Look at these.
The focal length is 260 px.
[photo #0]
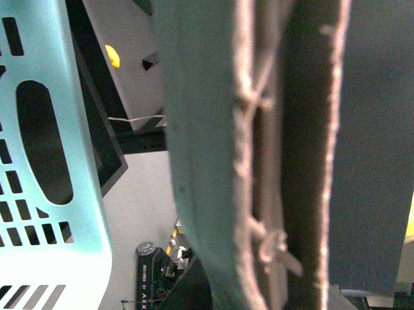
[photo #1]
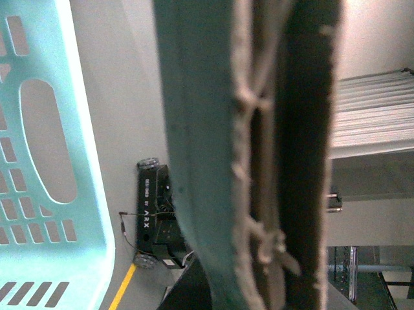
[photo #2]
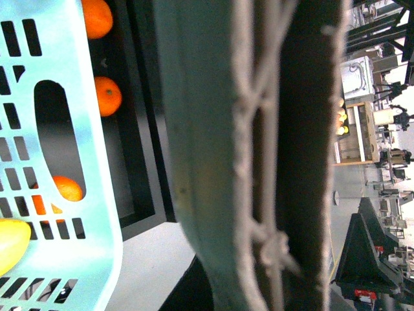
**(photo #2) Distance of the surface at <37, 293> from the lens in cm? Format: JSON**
{"result_cm": 21.7}

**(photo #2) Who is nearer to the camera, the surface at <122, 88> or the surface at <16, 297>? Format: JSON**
{"result": "surface at <16, 297>"}

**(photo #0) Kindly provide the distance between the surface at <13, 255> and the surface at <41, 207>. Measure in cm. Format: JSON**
{"result_cm": 7.7}

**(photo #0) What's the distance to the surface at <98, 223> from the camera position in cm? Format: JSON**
{"result_cm": 21.9}

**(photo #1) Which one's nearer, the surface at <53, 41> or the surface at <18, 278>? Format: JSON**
{"result": "surface at <53, 41>"}

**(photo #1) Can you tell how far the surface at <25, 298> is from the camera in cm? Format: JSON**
{"result_cm": 21.4}

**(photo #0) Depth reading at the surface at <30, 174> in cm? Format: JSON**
{"result_cm": 20.4}

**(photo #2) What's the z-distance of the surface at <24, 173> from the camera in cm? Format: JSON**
{"result_cm": 23.3}

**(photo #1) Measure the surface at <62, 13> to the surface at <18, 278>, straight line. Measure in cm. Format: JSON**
{"result_cm": 22.2}

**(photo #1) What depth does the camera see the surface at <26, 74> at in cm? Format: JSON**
{"result_cm": 18.7}

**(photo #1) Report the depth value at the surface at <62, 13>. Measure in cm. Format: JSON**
{"result_cm": 17.3}

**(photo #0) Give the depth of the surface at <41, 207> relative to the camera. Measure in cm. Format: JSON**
{"result_cm": 21.4}

